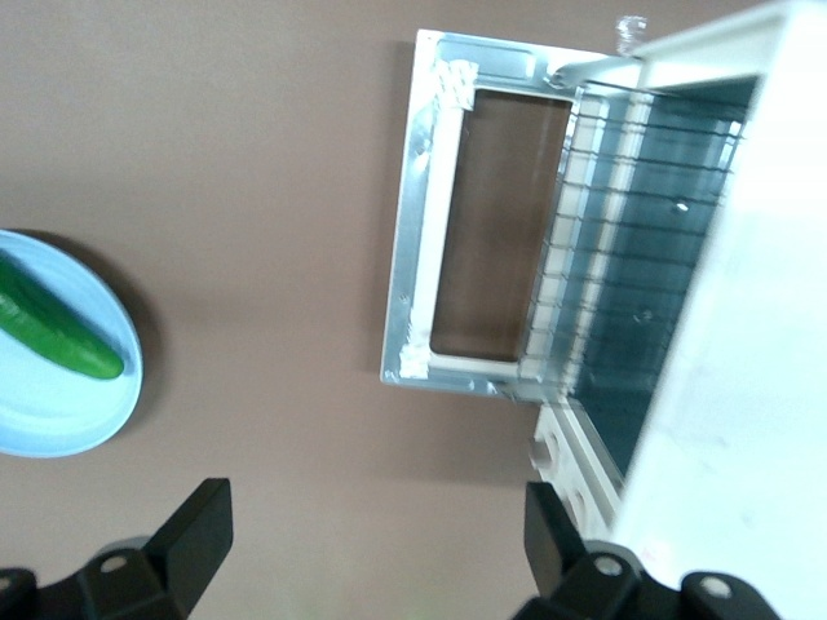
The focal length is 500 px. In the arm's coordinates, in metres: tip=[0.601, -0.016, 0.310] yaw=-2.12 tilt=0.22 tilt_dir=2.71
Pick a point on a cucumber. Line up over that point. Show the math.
Cucumber: at (35, 317)
Going straight down, the gripper lands at: (399, 260)
Error right in the image ≈ -0.312 m
Error up in the image ≈ -0.038 m
Image right, in the arm's axes = (cos(yaw), sin(yaw)) = (cos(-2.12), sin(-2.12)) = (-0.522, -0.853)
Image up, in the arm's axes = (-sin(yaw), cos(yaw)) = (0.853, -0.522)
Move = error right · image right + error up · image up = -0.312 · (-0.522, -0.853) + (-0.038) · (0.853, -0.522) = (0.130, 0.286) m
Target = tip + move = (0.601, -0.016) + (0.130, 0.286) = (0.731, 0.270) m
Distance to move = √(0.130² + 0.286²) = 0.314 m
Already lined up (within 0.02 m)? 0.314 ≥ 0.02, so no
